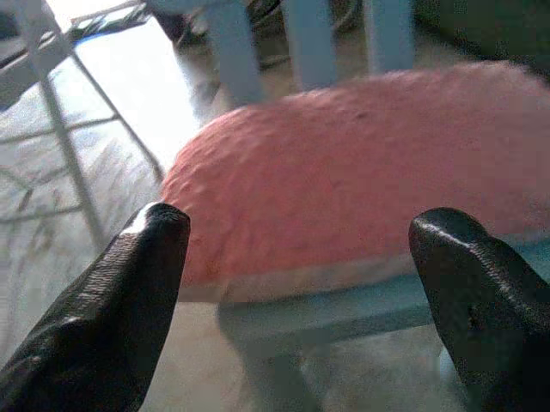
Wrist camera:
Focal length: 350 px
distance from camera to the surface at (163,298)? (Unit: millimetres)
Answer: 81 millimetres
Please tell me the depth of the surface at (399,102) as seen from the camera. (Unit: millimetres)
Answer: 324 millimetres
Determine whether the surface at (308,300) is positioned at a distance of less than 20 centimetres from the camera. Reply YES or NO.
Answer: NO
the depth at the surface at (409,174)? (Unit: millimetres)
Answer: 274 millimetres
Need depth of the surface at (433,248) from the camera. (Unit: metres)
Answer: 0.089 metres
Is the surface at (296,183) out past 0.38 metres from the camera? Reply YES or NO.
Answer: NO
